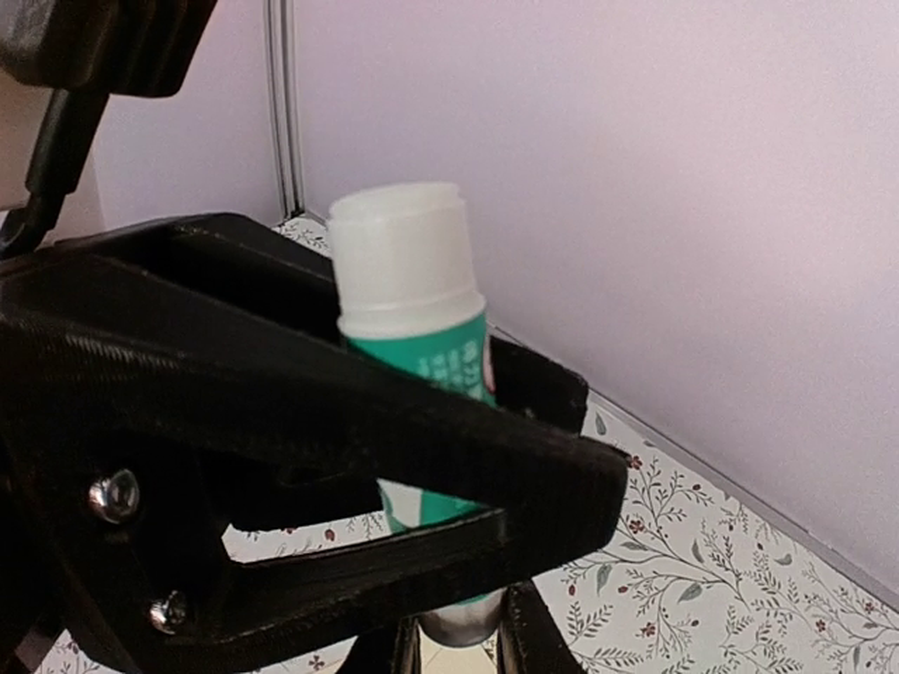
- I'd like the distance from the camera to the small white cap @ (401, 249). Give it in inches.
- 2.0 in
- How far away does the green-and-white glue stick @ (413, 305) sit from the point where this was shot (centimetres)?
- 5.2 cm
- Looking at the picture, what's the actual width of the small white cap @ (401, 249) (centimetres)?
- 1.6 cm
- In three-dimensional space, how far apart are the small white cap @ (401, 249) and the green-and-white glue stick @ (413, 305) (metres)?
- 0.006 m
